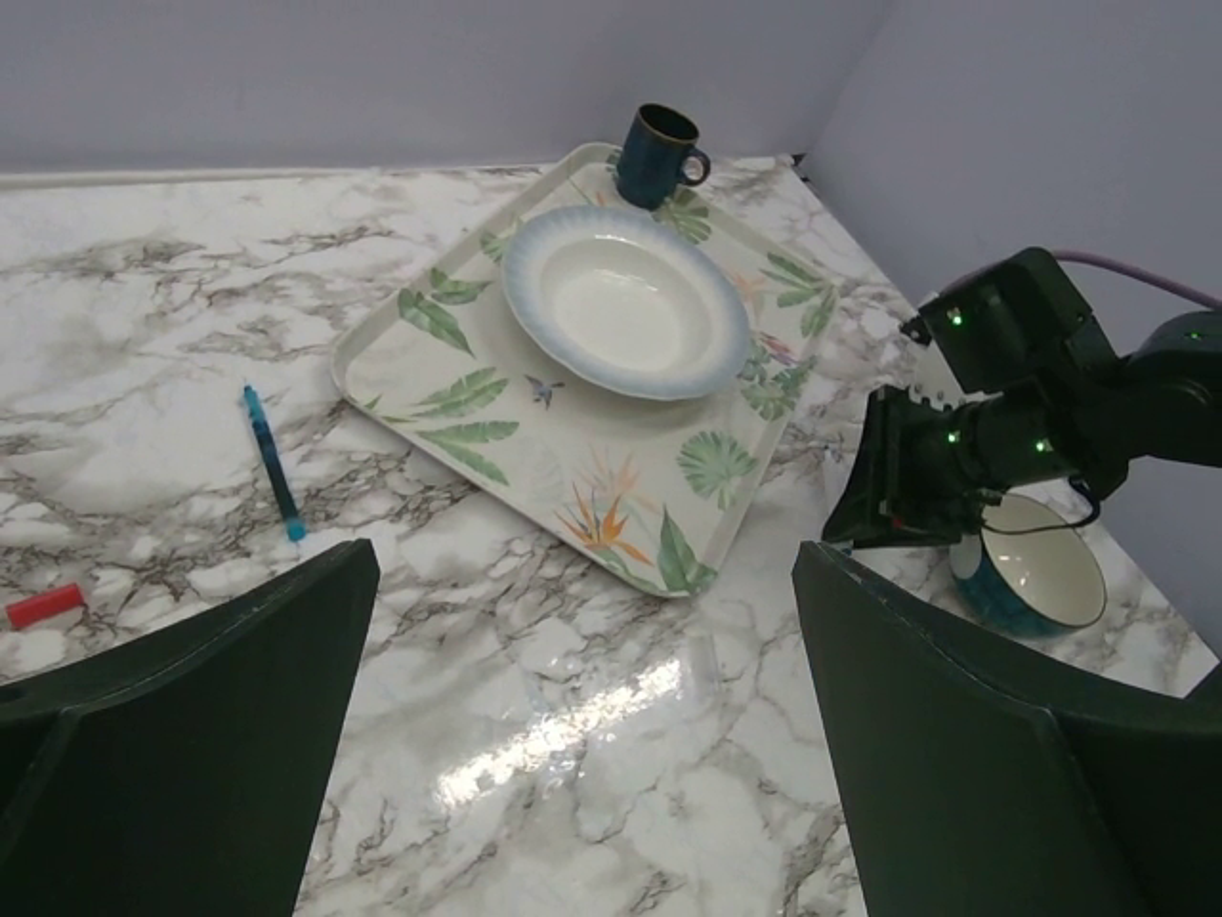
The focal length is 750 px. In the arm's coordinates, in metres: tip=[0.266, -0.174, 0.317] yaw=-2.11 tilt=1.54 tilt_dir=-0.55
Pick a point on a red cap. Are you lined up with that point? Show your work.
Red cap: at (52, 602)
Where the gripper would land if it went straight down: (411, 856)
Error right in the picture ≈ -0.198 m
Error up in the picture ≈ 0.101 m
Picture right, in the arm's axes = (cos(yaw), sin(yaw)) = (cos(-2.11), sin(-2.11)) = (-0.513, -0.858)
Picture up, in the arm's axes = (-sin(yaw), cos(yaw)) = (0.858, -0.513)
Move = error right · picture right + error up · picture up = -0.198 · (-0.513, -0.858) + 0.101 · (0.858, -0.513) = (0.188, 0.118) m
Target = tip + move = (0.266, -0.174) + (0.188, 0.118) = (0.454, -0.056) m
Distance to move = √(0.188² + 0.118²) = 0.222 m
Lined up (within 0.02 m)? 0.222 ≥ 0.02, so no
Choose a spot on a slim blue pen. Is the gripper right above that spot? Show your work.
Slim blue pen: at (264, 440)
Where the gripper would land if it went straight down: (411, 856)
Error right in the picture ≈ -0.130 m
Error up in the picture ≈ 0.225 m
Picture right, in the arm's axes = (cos(yaw), sin(yaw)) = (cos(-2.11), sin(-2.11)) = (-0.513, -0.858)
Picture up, in the arm's axes = (-sin(yaw), cos(yaw)) = (0.858, -0.513)
Move = error right · picture right + error up · picture up = -0.130 · (-0.513, -0.858) + 0.225 · (0.858, -0.513) = (0.260, -0.004) m
Target = tip + move = (0.266, -0.174) + (0.260, -0.004) = (0.526, -0.178) m
Distance to move = √(0.260² + (-0.004)²) = 0.260 m
Lined up (within 0.02 m)? 0.260 ≥ 0.02, so no
